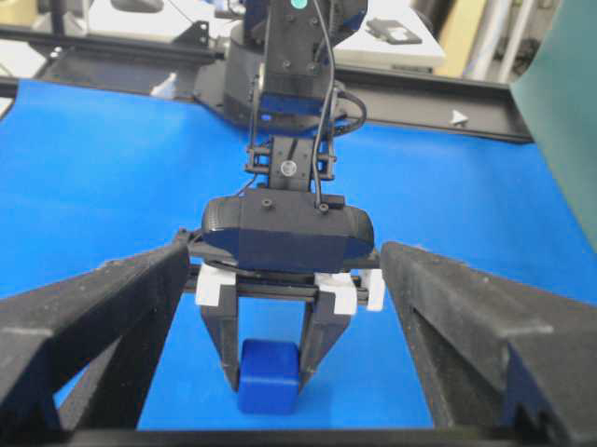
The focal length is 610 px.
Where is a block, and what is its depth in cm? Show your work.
Position in the image: (269, 377)
Endpoints: (266, 413), (272, 341)
Apparent size = √((272 − 266)² + (413 − 341)²) = 72 px
Real size ≈ 5.1 cm
Distance = focal length × real size ÷ apparent size = 610 × 5.1 ÷ 72 = 43.2 cm
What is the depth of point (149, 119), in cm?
73.1
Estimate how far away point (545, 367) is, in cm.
8.3
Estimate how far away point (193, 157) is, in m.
0.682
